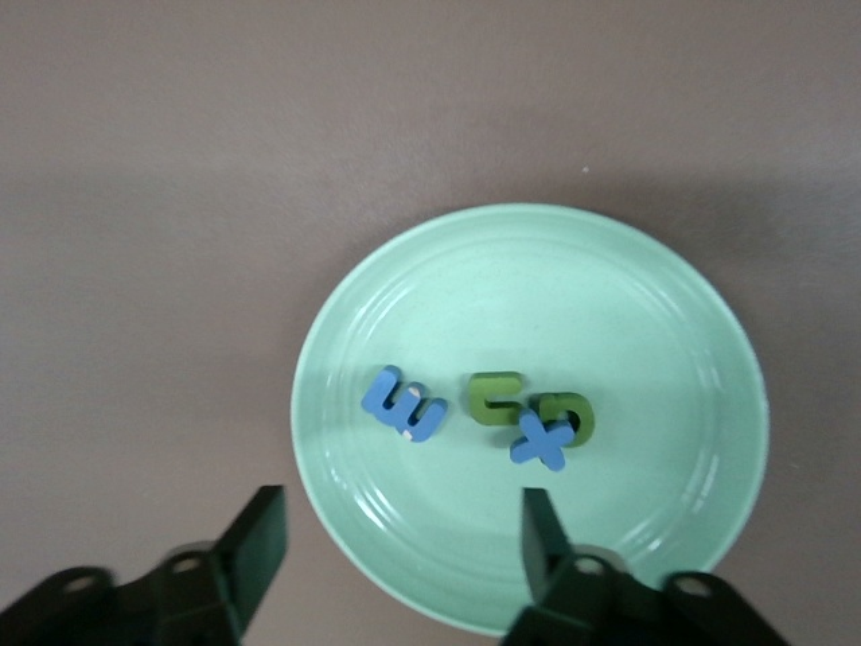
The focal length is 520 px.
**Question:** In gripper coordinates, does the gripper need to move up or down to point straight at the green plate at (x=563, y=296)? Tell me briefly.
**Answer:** Shift up.

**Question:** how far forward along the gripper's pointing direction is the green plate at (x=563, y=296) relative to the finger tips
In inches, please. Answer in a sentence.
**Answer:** The forward offset of the green plate at (x=563, y=296) from the gripper's fingertips along the gripper's pointing direction is 2.7 inches.

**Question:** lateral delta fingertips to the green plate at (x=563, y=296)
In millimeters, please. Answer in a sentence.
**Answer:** The off-center distance of the green plate at (x=563, y=296) from the gripper centerline is 66 millimeters to the right.

